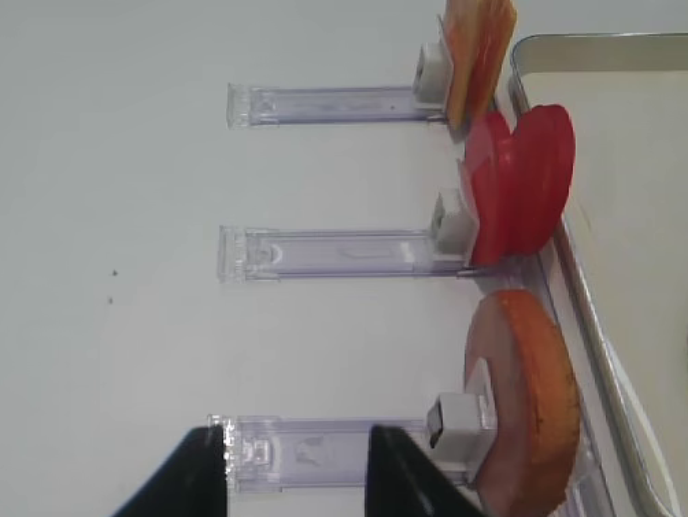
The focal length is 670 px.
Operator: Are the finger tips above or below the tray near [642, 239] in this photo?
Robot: In the photo, the finger tips are below the tray near [642, 239].
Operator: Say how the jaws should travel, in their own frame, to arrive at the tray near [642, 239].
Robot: The gripper should go 20.8 cm to the right, 4.4 cm down and 27.9 cm forward.
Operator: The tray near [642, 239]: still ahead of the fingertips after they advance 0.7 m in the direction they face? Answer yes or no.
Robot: no
